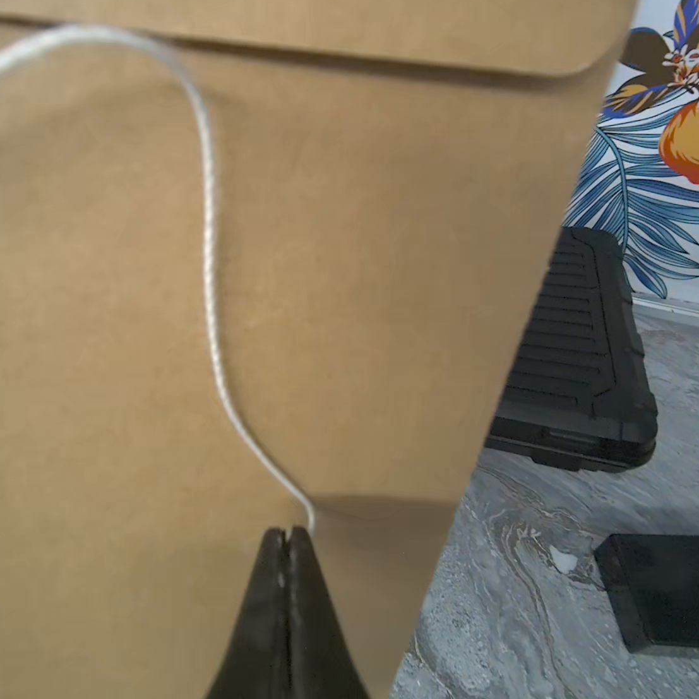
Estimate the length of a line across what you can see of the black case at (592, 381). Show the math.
Actual size: about 20.8 cm
Edges: (561, 468), (628, 283)
Apparent size = sqrt((628 - 561)^2 + (468 - 283)^2) = 197 px
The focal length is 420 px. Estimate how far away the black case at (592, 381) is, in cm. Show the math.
Depth = focal length * actual size / apparent size = 420 * 20.8 / 197 = 44.3 cm
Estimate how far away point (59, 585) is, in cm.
10.9
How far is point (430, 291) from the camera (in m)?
0.07
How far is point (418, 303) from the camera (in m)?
0.07
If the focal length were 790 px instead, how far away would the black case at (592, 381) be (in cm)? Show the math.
Depth = focal length * actual size / apparent size = 790 * 20.8 / 197 = 83.4 cm
